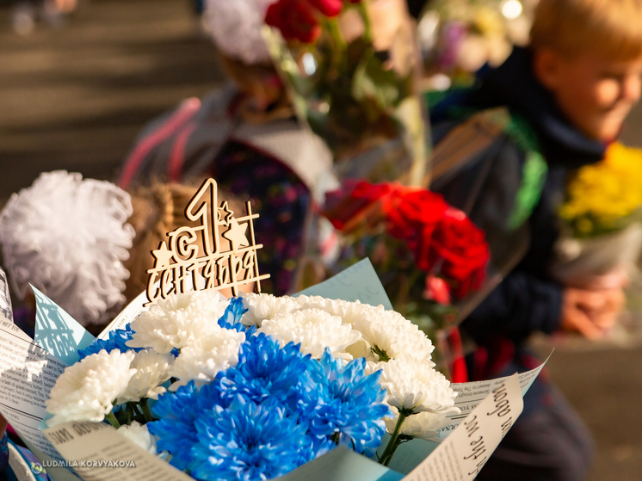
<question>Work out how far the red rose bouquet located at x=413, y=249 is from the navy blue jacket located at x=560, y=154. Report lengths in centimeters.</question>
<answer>41.6 cm</answer>
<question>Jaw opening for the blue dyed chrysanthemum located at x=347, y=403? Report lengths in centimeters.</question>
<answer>6.9 cm</answer>
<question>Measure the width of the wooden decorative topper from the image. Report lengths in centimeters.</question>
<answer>9.9 cm</answer>
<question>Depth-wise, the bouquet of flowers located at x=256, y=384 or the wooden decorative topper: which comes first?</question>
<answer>the bouquet of flowers</answer>
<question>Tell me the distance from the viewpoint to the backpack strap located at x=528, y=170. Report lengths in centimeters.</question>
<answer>130.4 cm</answer>
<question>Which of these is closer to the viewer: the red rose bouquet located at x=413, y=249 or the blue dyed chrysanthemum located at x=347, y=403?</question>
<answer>the blue dyed chrysanthemum</answer>
